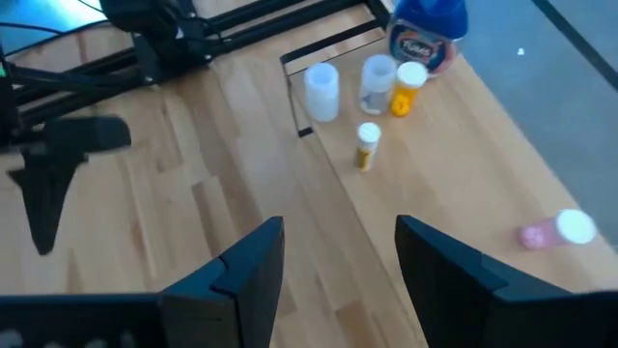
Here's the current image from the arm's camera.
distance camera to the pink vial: 231 millimeters
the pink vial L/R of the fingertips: Right
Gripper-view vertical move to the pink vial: Down
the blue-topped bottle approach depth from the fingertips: 224 millimeters
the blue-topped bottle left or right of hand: Right
